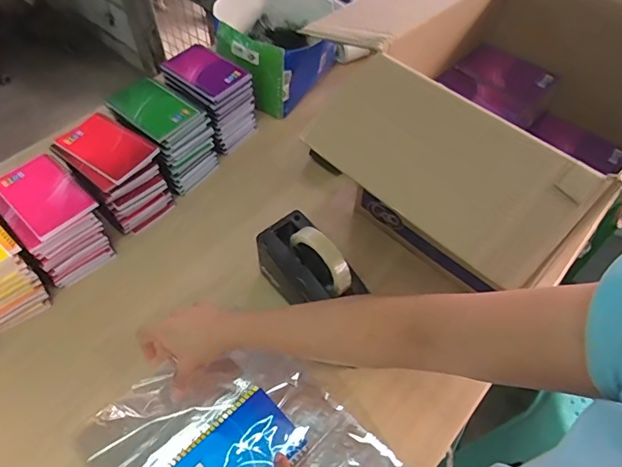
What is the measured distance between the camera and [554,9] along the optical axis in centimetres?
67.8

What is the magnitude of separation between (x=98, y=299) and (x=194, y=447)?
31.5 centimetres

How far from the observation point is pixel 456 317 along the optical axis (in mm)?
381

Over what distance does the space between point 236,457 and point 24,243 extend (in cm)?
37.8

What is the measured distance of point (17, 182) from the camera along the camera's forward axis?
0.640 meters

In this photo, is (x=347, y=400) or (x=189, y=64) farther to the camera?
(x=189, y=64)

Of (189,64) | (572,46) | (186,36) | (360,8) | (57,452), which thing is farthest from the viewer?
(186,36)

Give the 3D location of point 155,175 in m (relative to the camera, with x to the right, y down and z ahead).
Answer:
(-0.239, -0.089, 0.711)

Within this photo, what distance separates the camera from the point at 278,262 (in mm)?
618

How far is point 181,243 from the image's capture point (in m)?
0.790

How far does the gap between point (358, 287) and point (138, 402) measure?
31.0 centimetres

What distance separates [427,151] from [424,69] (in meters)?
0.498

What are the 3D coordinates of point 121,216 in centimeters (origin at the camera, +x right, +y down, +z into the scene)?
(-29.1, -2.5, 71.0)

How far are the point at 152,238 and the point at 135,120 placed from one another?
0.625 ft

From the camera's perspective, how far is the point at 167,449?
550mm

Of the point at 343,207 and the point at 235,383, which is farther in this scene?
the point at 343,207

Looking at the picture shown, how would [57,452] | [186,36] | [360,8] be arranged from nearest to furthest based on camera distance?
[57,452]
[360,8]
[186,36]

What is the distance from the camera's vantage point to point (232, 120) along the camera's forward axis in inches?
32.65

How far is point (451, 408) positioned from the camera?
0.603 metres

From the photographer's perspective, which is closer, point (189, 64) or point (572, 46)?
point (572, 46)

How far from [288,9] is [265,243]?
612 mm

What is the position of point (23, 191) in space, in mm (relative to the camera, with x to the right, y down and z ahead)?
(-392, -57, 630)

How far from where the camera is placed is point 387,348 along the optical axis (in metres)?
0.421
